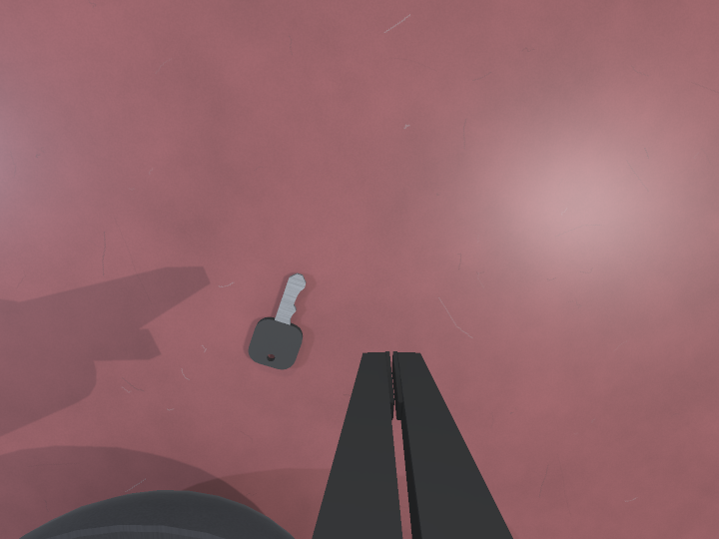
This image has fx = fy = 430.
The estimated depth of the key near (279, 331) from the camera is 21.1 cm.
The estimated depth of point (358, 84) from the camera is 19.2 cm.
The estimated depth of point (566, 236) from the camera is 21.5 cm.
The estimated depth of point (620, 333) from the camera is 22.9 cm.
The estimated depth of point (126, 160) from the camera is 19.2 cm.
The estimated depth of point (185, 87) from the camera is 18.7 cm.
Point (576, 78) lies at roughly 19.9 cm from the camera.
